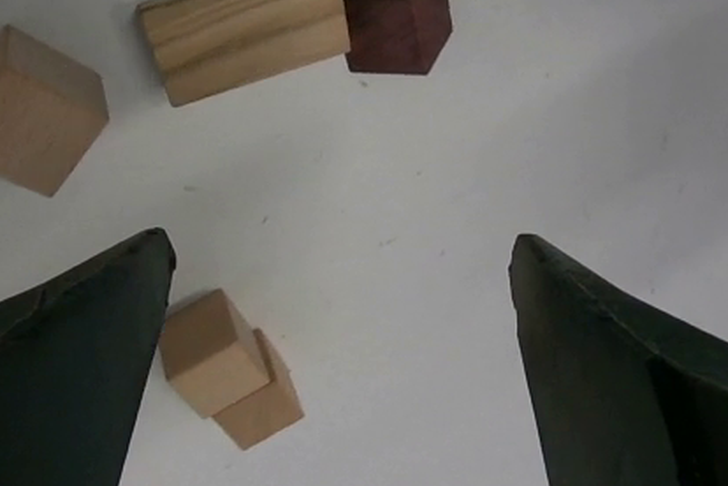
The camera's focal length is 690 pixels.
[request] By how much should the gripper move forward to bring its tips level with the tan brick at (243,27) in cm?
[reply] about 8.1 centimetres
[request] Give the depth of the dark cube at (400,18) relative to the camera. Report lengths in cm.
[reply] about 22.4 centimetres
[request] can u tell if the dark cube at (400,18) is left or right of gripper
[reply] right
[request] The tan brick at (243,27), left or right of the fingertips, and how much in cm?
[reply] 3.1 centimetres left
